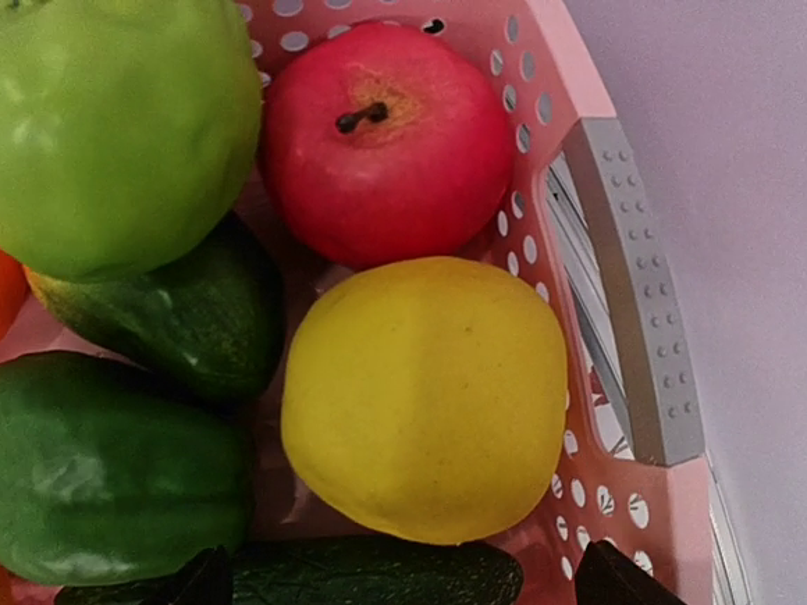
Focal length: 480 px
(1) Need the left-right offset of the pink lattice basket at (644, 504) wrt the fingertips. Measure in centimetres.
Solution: Right 5.5 centimeters.
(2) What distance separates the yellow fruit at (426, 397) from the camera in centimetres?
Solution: 9.4 centimeters.
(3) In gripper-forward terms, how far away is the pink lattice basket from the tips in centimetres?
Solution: 0.6 centimeters.
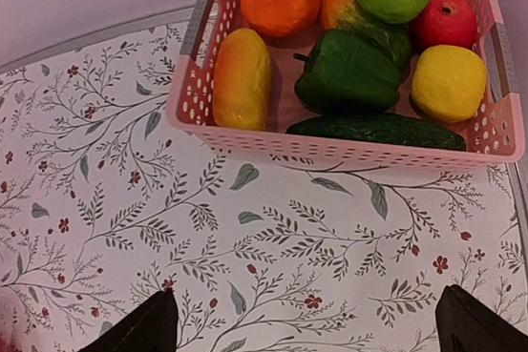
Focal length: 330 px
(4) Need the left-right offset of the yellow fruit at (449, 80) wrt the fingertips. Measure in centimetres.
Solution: Right 12.8 centimeters.
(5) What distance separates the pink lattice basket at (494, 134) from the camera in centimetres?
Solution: 26.9 centimeters.
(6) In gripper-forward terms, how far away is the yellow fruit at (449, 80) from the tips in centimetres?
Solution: 20.0 centimeters.
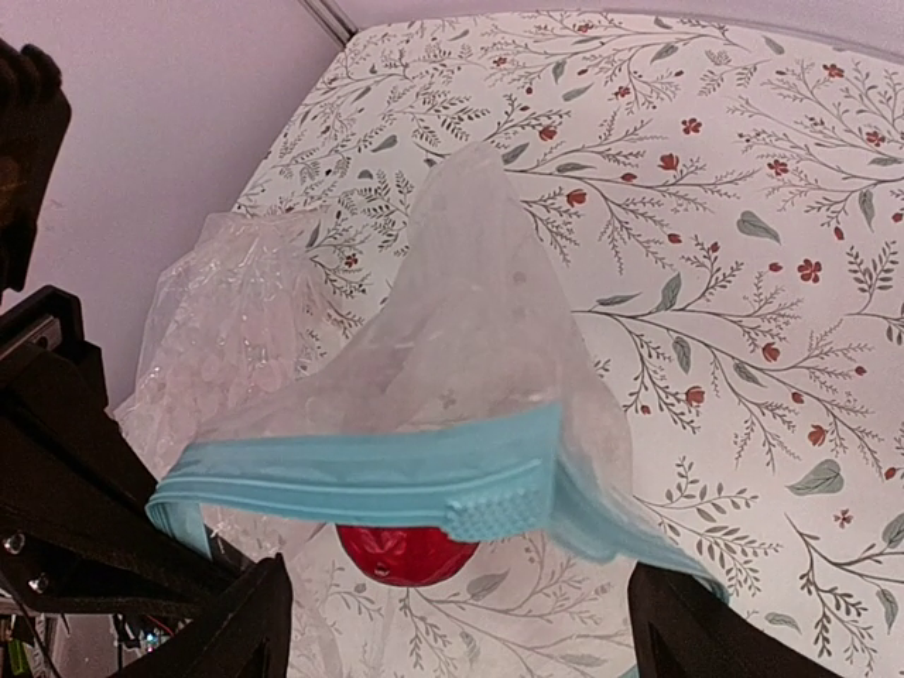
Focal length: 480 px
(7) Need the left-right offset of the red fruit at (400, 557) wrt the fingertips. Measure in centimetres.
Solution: Left 2.5 centimeters.
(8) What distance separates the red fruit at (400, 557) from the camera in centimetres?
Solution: 19.8 centimeters.
